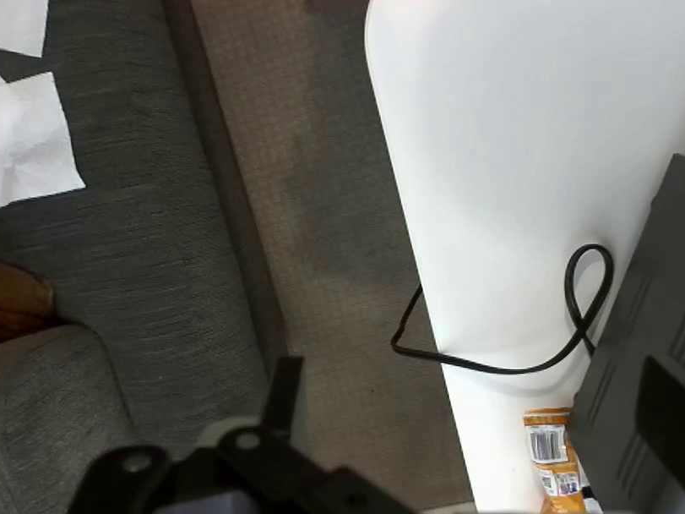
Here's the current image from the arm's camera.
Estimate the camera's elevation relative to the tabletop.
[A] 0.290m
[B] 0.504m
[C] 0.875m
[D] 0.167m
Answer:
B
